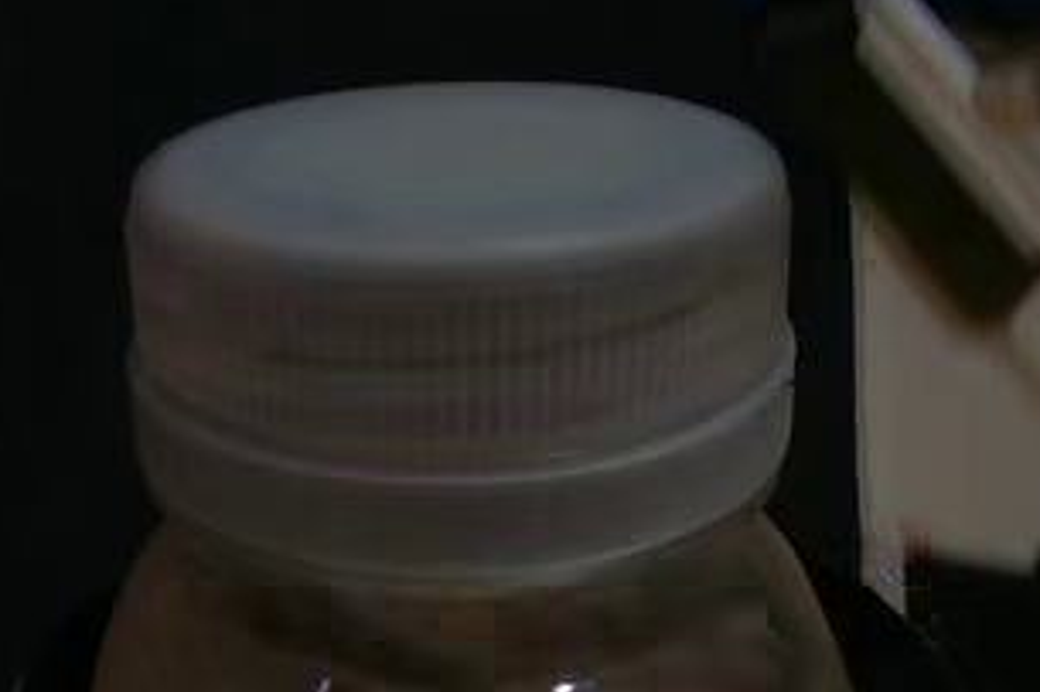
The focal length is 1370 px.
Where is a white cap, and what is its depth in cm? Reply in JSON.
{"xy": [462, 328], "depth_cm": 5.9}
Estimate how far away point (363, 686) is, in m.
0.062
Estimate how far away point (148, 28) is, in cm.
38.7
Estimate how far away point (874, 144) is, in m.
0.467
